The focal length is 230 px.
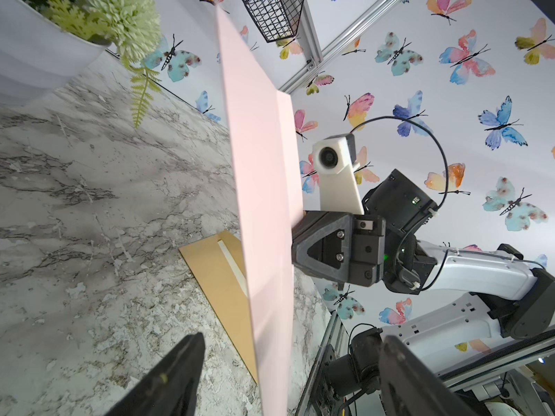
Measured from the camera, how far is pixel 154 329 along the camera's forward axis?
0.261m

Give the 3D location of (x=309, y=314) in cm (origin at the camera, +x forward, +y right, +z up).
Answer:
(61.2, 8.7, -26.6)

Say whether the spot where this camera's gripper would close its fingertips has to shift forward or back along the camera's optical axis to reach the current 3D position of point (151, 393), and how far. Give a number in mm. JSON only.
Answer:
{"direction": "back", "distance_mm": 30}

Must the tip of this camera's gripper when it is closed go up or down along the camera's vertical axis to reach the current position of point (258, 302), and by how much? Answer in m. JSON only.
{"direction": "up", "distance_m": 0.018}

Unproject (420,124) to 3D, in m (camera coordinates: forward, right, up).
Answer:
(0.702, 0.441, 0.239)

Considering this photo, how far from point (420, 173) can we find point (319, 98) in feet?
1.358

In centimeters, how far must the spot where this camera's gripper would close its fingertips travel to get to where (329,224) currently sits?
11.7

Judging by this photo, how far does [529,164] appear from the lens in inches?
23.36

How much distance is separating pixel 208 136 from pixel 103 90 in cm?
28.8

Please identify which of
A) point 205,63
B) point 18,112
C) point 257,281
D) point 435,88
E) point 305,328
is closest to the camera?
point 257,281

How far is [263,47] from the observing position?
27.05 inches

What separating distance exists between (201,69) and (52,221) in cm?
54.1

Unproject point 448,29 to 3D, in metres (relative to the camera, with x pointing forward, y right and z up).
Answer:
(0.674, 0.506, 0.494)

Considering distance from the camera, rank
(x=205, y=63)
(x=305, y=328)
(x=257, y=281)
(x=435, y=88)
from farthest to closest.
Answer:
1. (x=435, y=88)
2. (x=205, y=63)
3. (x=305, y=328)
4. (x=257, y=281)

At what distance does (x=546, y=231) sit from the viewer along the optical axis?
0.578 metres

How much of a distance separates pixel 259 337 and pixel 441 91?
2.814ft

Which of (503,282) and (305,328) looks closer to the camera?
(503,282)

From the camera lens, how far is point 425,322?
426 millimetres

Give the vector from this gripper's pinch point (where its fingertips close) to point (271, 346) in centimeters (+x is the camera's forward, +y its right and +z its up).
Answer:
(1.4, -0.7, -0.8)

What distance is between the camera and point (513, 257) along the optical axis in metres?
0.360

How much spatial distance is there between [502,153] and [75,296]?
3.037ft

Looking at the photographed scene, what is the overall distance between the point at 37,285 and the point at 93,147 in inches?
7.42

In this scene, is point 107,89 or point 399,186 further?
point 107,89

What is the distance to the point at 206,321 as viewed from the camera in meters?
0.325

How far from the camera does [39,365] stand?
0.585 feet

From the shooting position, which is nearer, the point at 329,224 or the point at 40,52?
the point at 329,224

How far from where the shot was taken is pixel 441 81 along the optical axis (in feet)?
2.231
